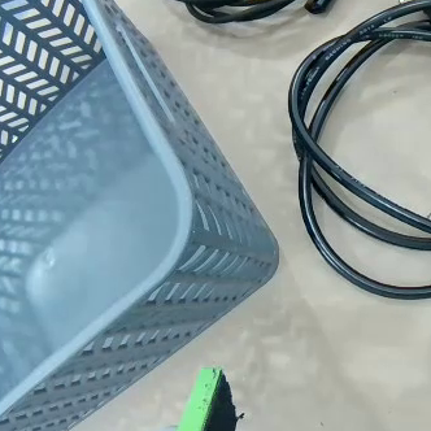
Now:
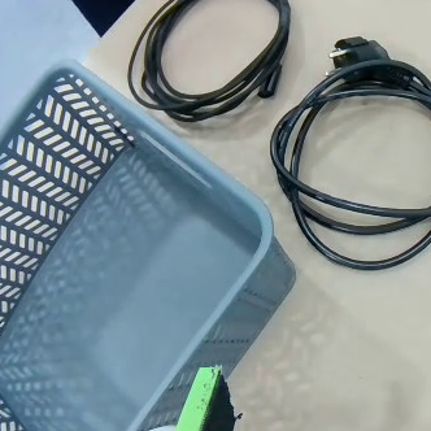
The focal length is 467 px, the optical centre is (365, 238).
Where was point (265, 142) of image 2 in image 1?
[291, 73]
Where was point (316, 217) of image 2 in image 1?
[327, 196]
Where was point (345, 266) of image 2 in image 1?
[345, 278]
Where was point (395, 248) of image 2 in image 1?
[422, 274]
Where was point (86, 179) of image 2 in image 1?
[69, 68]
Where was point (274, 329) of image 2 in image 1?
[229, 327]
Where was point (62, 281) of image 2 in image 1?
[19, 182]
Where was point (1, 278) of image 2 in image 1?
out of view
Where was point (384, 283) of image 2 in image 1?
[391, 317]
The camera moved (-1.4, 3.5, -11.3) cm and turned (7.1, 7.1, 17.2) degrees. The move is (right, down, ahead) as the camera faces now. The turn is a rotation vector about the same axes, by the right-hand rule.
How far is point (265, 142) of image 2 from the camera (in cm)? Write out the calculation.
In image 1: (291, 73)
Lens distortion: too large to triangulate
Depth ≈ 37.7 cm
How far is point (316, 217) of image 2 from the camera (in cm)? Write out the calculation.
In image 1: (327, 196)
Lens distortion: small
Without the rotation = (327, 196) rotated by (-7.1, -7.1, -17.2) degrees = (266, 275)
Disparity in y = 275 - 217 = 58 px
Pixels from centre = 275 - 238 = 37 px
Depth = (focal length * move down - pixels from centre * move ahead) / disparity = (467 * 3.5 - 37 * (-11.3)) / 58 = (1634.5 - (-418.1)) / 58 = 2052.6 / 58 = 35.4 cm
